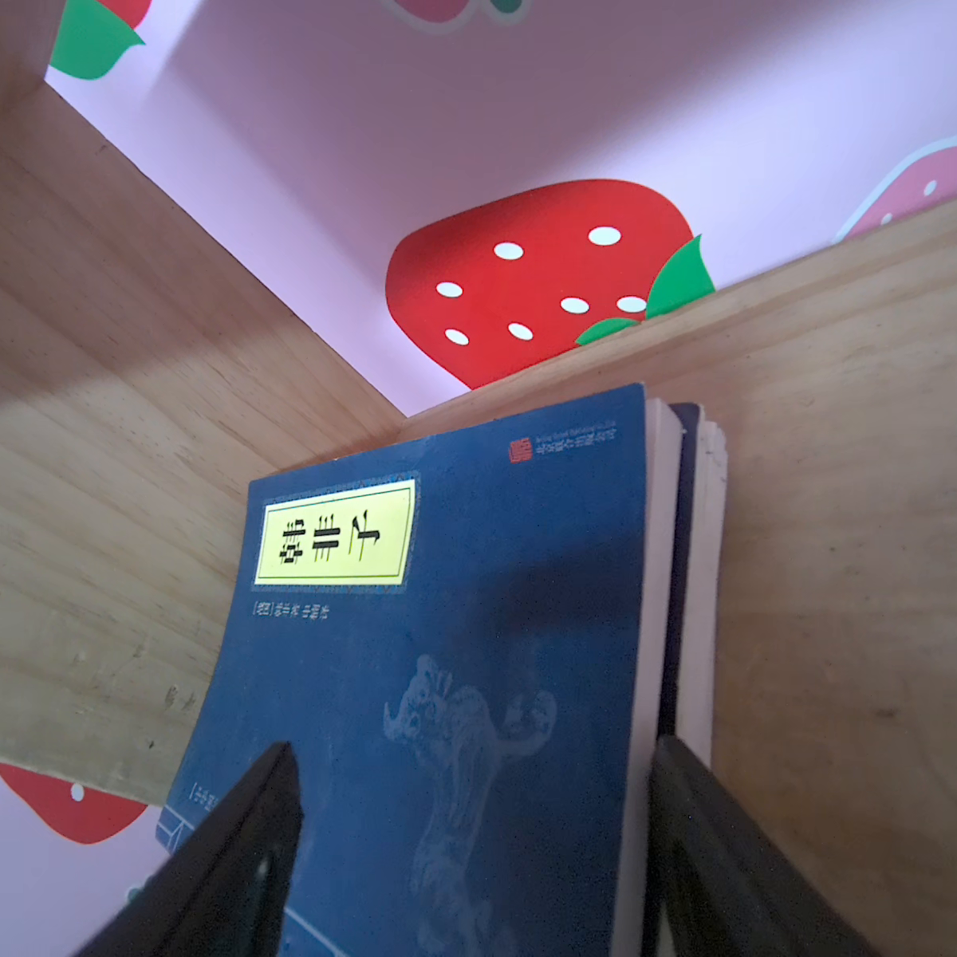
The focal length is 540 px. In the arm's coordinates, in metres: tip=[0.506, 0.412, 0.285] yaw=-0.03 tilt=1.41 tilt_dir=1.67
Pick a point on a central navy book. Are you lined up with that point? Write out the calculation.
Central navy book: at (443, 643)
Spot straight below the gripper: (524, 805)
Gap right in the image ≈ -0.016 m
Gap up in the image ≈ 0.037 m
Image right, in the arm's axes = (cos(yaw), sin(yaw)) = (cos(-0.03), sin(-0.03)) = (1.000, -0.030)
Image up, in the arm's axes = (-sin(yaw), cos(yaw)) = (0.030, 1.000)
Move = gap right * image right + gap up * image up = -0.016 * (1.000, -0.030) + 0.037 * (0.030, 1.000) = (-0.015, 0.037) m
Target = tip + move = (0.506, 0.412) + (-0.015, 0.037) = (0.491, 0.449) m
Length of the move = sqrt((-0.015)^2 + 0.037^2) = 0.040 m
Lined up (within 0.02 m)? 0.040 >= 0.02, so no
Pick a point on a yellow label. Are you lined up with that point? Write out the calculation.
Yellow label: at (332, 540)
Spot straight below the gripper: (524, 805)
Gap right in the image ≈ -0.060 m
Gap up in the image ≈ 0.088 m
Image right, in the arm's axes = (cos(yaw), sin(yaw)) = (cos(-0.03), sin(-0.03)) = (1.000, -0.030)
Image up, in the arm's axes = (-sin(yaw), cos(yaw)) = (0.030, 1.000)
Move = gap right * image right + gap up * image up = -0.060 * (1.000, -0.030) + 0.088 * (0.030, 1.000) = (-0.057, 0.090) m
Target = tip + move = (0.506, 0.412) + (-0.057, 0.090) = (0.449, 0.502) m
Length of the move = sqrt((-0.057)^2 + 0.090^2) = 0.107 m
Lined up (within 0.02 m)? 0.107 >= 0.02, so no
